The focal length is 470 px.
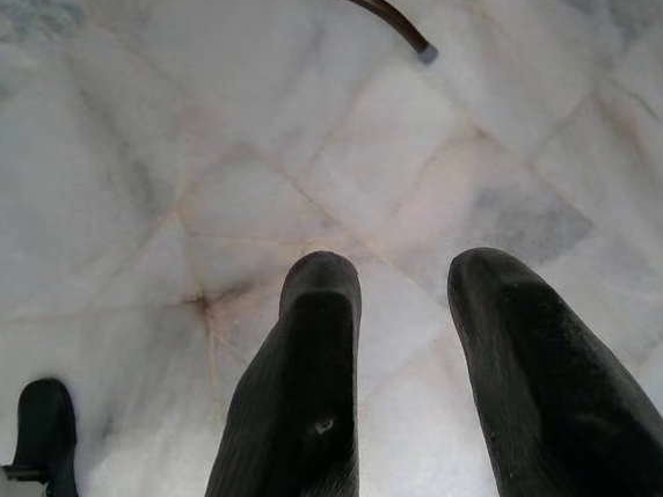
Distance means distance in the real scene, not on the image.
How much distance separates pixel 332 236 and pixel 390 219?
0.089 meters

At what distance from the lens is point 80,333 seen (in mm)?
643

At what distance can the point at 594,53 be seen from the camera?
29.97 inches

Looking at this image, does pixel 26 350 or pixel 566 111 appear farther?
pixel 566 111

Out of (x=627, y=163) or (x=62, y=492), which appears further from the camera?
(x=627, y=163)

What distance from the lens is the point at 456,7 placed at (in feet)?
2.416

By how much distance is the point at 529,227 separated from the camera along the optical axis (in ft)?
2.266

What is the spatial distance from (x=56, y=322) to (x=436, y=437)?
55.0cm

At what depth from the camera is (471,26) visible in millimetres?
734

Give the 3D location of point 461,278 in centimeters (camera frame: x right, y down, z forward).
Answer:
(2.8, 0.7, 9.9)

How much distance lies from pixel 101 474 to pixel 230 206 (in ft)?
1.309

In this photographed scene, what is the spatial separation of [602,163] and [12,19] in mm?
920

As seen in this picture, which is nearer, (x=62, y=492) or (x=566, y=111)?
(x=62, y=492)

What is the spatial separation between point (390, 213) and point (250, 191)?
204 mm

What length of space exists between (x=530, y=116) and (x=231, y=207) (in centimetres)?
47.5

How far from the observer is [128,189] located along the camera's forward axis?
672 mm

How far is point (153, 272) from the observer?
0.657 metres

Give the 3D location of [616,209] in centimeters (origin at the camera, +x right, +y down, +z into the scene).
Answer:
(43.1, -5.9, 70.1)

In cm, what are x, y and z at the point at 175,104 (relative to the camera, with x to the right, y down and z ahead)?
(-23.0, -21.2, 69.1)

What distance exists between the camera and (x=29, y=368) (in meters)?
0.634

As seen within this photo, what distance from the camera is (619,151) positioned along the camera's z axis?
719mm
